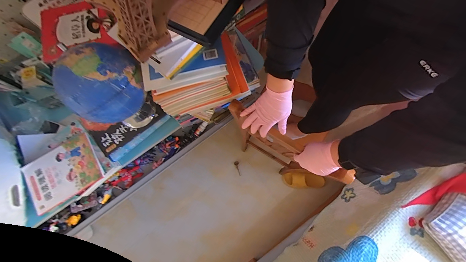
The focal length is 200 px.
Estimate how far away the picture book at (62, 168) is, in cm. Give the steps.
Opposite edges: (29, 193), (94, 152)
True span ~ 22.7 cm
Apparent span = sqrt((94 - 29)**2 + (193 - 152)**2) = 77 px
Distance = focal length * true span / apparent span = 200 * 22.7 / 77 = 59.0 cm
